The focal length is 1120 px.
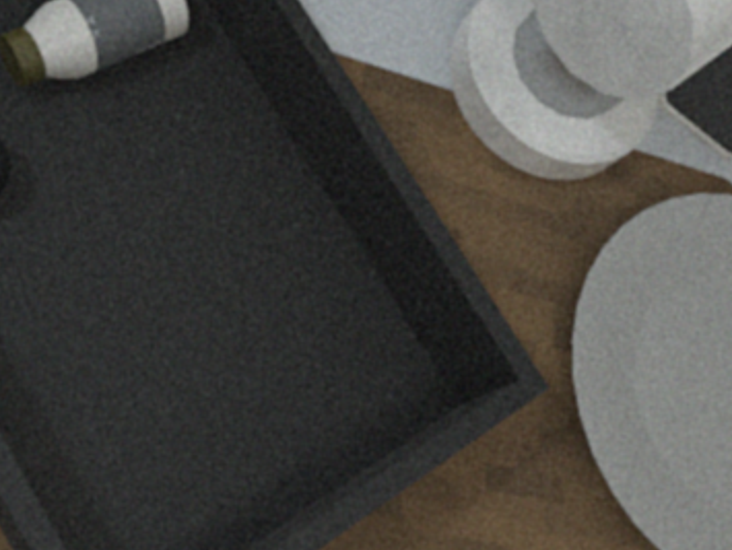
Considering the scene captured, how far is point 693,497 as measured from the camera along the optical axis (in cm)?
68.0

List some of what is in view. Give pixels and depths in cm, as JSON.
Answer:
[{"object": "bottle", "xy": [95, 27], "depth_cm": 58.8}]

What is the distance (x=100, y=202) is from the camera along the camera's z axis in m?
0.60

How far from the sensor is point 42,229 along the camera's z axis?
1.931 ft

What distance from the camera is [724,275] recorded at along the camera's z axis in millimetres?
737

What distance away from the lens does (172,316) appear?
0.60 metres

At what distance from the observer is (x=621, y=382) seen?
0.68 metres

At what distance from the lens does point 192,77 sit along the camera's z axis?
647mm
